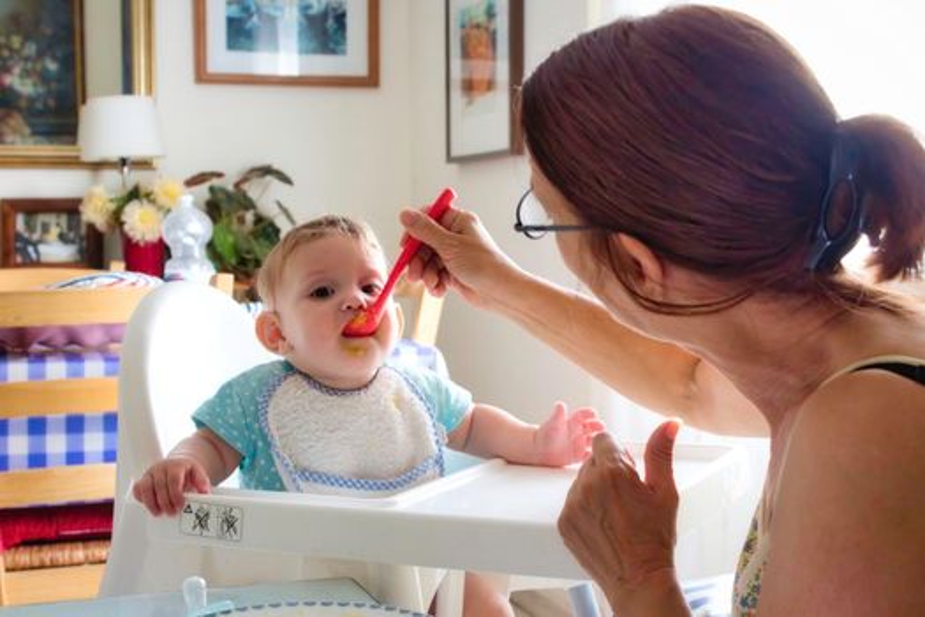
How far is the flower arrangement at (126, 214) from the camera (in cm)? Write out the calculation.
Endpoints: (80, 204), (186, 192)
Physical size ~ 31.9 cm
Apparent size = sqrt((186 - 80)**2 + (204 - 192)**2) = 107 px
Focal length ~ 1200 px
Depth = focal length * physical size / apparent size = 1200 * 31.9 / 107 = 357.8 cm
